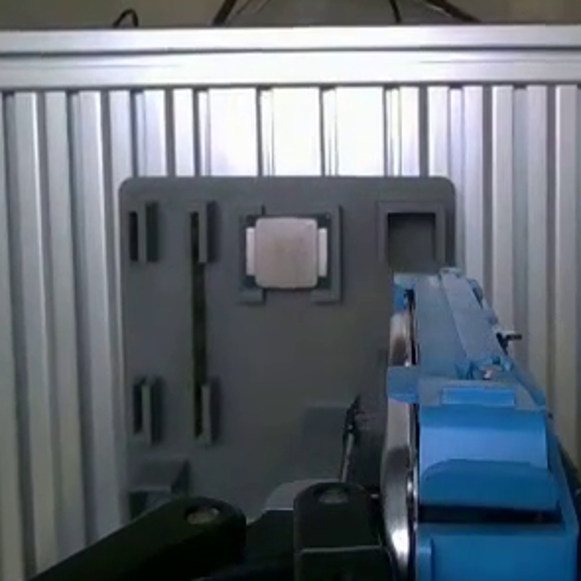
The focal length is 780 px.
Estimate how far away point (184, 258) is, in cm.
47.4
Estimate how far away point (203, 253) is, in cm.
47.0
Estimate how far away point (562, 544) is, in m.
0.10
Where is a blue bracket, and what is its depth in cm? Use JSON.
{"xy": [499, 532], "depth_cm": 10.7}
